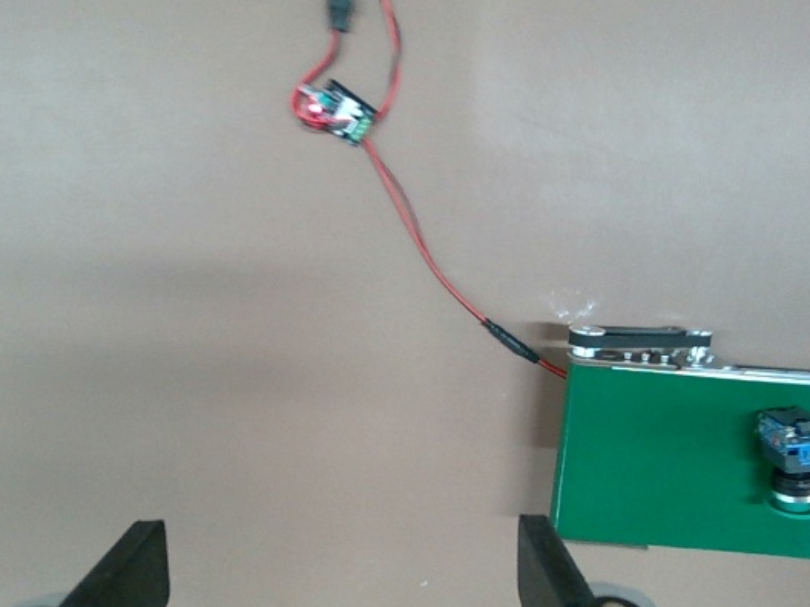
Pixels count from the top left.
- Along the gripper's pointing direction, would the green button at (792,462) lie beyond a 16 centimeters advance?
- yes
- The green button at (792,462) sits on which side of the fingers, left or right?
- right
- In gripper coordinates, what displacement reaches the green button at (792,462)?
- 31.2 centimeters to the right / 7.6 centimeters down / 26.6 centimeters forward
